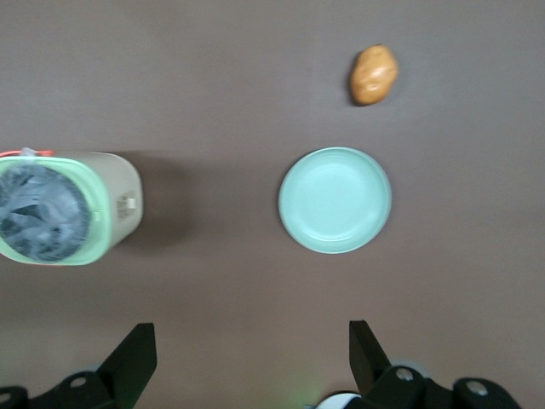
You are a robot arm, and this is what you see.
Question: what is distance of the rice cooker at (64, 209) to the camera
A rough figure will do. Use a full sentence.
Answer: In camera coordinates, the rice cooker at (64, 209) has a depth of 44 centimetres.

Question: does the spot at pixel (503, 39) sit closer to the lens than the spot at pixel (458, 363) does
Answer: Yes.

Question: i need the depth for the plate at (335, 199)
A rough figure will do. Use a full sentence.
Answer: The z-distance from the camera to the plate at (335, 199) is 61 centimetres.

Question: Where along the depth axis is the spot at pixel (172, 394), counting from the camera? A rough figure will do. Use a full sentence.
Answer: As far as I can tell, the spot at pixel (172, 394) is 74 centimetres from the camera.

